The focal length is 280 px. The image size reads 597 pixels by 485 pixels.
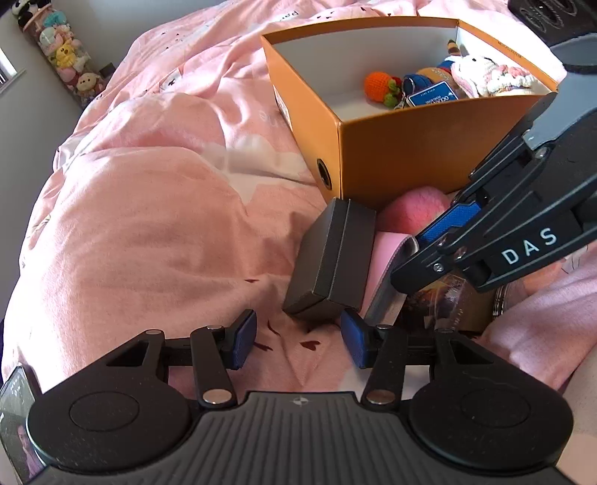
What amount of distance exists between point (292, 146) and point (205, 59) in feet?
1.199

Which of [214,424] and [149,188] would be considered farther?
[149,188]

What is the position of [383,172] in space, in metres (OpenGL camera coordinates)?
(0.060, 0.055, -0.188)

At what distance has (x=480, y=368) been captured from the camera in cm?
6.2

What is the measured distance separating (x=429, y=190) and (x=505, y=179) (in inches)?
3.33

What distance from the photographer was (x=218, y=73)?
1.255ft

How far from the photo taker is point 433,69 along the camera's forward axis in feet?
0.896

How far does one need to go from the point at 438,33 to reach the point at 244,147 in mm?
328

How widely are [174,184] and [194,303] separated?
113mm

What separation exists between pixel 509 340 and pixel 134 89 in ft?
2.571

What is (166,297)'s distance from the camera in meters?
0.140

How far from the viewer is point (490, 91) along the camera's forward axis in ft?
0.692

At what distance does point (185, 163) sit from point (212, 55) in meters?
0.388

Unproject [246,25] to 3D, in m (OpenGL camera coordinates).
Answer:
(-0.143, 0.593, -0.553)

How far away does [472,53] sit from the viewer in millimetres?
272

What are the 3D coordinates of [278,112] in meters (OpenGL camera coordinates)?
(-0.028, 0.177, -0.331)

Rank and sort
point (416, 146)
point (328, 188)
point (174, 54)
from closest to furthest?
1. point (416, 146)
2. point (328, 188)
3. point (174, 54)

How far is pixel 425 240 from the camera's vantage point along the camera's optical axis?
16.5 cm

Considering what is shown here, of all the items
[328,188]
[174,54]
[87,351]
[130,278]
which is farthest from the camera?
[174,54]

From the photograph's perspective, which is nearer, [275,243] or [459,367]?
[459,367]

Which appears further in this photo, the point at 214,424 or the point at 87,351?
the point at 87,351

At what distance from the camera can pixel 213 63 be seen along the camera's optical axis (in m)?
0.399

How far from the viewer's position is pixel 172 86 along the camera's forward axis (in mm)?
432
